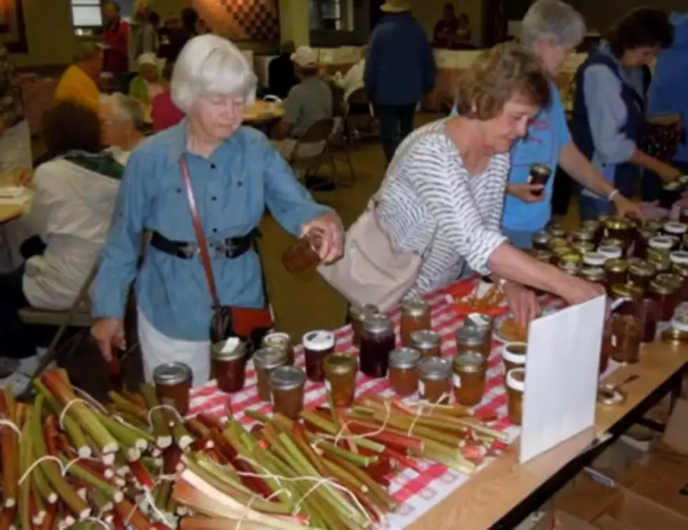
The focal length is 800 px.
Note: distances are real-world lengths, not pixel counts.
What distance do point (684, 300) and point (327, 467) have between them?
1356mm

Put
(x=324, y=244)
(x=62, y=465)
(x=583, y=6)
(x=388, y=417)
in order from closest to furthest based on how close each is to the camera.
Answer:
1. (x=62, y=465)
2. (x=388, y=417)
3. (x=324, y=244)
4. (x=583, y=6)

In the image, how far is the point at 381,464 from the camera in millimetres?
1445

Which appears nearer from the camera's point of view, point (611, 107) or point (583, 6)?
point (611, 107)

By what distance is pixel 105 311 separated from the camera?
6.88 ft

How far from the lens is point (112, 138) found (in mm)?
4059

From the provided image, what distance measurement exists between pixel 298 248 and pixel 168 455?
0.76 metres

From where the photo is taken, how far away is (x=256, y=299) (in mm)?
2256

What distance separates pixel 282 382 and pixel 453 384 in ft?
1.24

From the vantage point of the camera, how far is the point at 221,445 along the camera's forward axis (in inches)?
57.0

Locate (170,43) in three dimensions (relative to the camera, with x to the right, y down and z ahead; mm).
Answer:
(-1651, -2102, 7594)

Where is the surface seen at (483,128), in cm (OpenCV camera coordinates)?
(34, -33, 195)

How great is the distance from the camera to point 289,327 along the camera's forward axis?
428 centimetres

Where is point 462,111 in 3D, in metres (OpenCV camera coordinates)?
(0.29, -0.38, 1.98)

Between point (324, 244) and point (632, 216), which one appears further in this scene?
point (632, 216)

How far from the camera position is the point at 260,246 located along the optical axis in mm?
5578

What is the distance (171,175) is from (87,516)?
1024 millimetres

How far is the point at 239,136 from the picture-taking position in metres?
2.14

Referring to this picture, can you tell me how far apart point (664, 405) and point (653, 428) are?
0.59ft

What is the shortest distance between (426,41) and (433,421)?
5.76 meters

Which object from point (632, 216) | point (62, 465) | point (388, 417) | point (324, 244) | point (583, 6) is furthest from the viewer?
point (583, 6)

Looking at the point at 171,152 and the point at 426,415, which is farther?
the point at 171,152

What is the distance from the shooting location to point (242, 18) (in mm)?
12828
